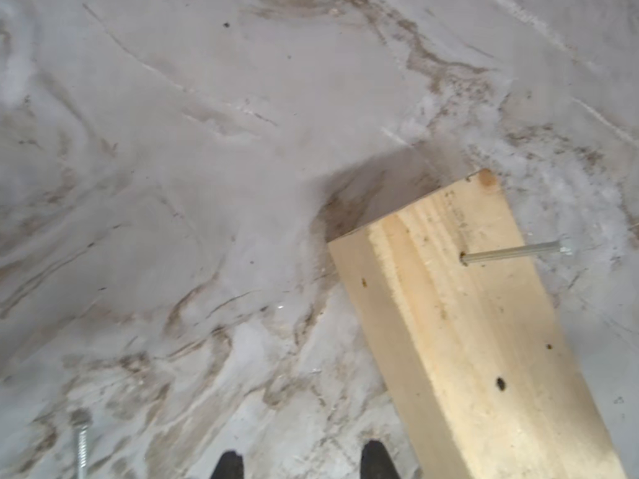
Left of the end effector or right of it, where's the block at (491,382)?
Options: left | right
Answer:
right
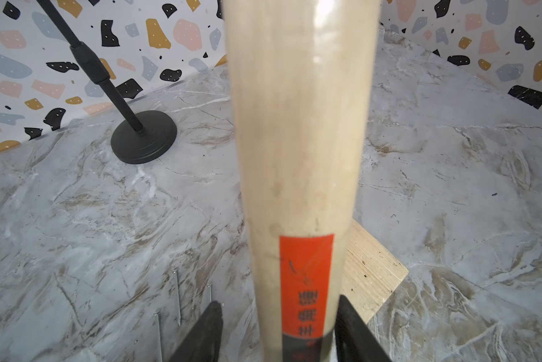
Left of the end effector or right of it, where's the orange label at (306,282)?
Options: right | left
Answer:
right
